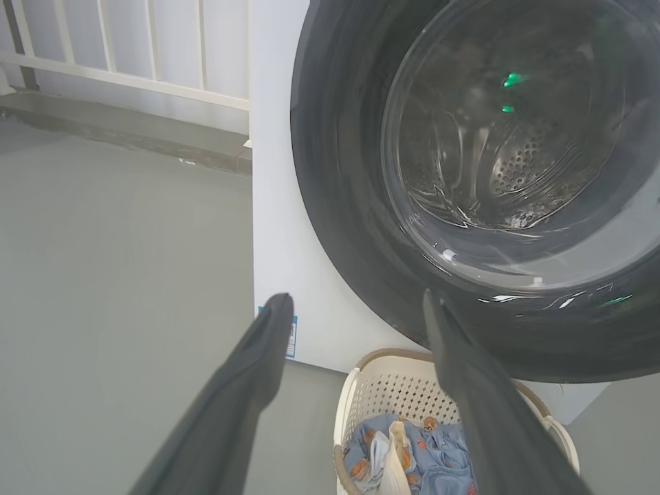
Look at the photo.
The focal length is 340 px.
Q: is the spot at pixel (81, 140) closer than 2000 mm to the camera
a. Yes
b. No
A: a
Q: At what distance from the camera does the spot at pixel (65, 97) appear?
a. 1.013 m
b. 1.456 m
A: b
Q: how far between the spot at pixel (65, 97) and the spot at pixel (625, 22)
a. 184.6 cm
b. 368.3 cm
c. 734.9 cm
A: a
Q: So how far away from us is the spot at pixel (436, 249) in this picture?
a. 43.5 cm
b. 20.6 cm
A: a
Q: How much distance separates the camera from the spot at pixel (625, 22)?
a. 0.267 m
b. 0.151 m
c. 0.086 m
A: a
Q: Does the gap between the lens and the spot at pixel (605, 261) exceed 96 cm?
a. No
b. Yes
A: a
